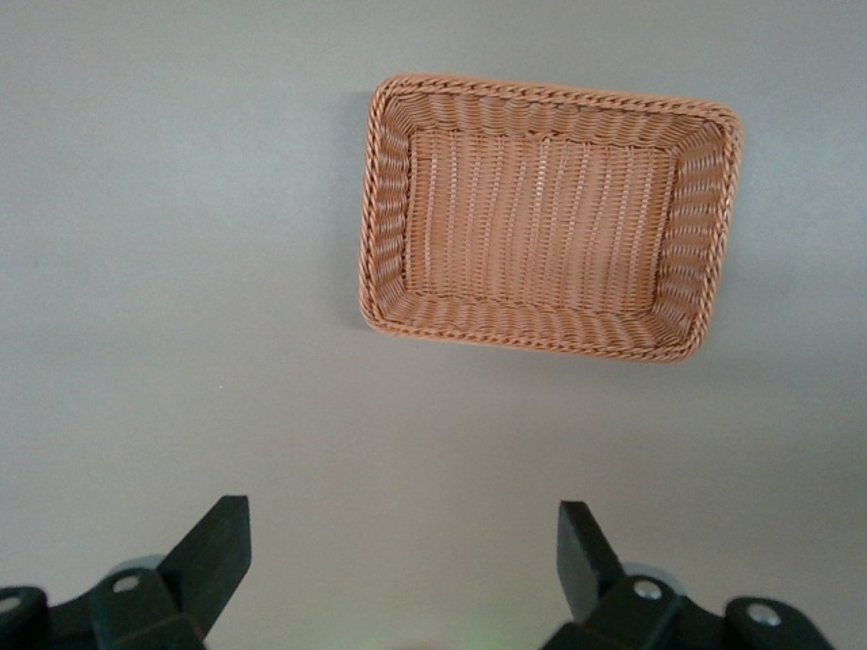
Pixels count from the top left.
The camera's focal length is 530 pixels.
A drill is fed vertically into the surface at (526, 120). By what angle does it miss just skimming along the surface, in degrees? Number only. 22
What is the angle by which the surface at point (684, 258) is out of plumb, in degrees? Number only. 18
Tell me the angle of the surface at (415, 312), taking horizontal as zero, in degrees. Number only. 67
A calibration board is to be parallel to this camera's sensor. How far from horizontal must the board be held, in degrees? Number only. 12
